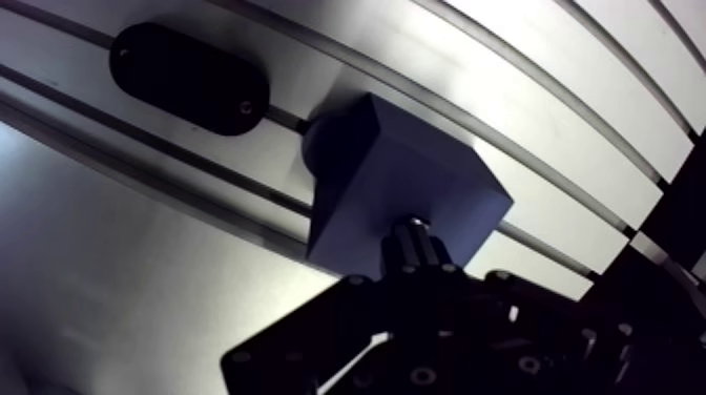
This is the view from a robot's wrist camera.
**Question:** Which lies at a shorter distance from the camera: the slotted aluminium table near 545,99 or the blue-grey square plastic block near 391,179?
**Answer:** blue-grey square plastic block

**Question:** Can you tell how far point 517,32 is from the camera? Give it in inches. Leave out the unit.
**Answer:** 8.1

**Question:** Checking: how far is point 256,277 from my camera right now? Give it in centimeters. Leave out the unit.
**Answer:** 27.6

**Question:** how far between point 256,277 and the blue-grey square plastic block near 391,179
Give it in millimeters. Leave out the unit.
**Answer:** 143

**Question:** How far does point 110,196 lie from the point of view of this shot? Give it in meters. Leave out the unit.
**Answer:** 0.245

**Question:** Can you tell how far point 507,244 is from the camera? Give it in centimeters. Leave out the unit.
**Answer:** 27.6

